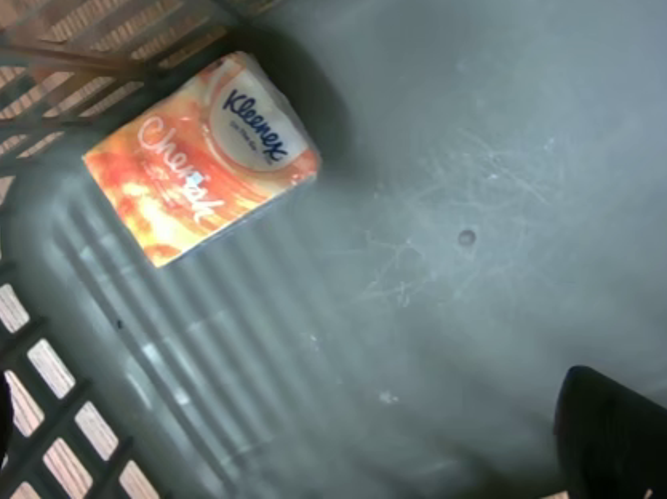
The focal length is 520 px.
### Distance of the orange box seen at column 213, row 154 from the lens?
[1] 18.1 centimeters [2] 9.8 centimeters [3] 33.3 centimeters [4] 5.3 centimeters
1

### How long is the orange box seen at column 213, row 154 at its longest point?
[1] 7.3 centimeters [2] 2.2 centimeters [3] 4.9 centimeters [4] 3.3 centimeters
1

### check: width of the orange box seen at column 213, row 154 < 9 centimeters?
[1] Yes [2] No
1

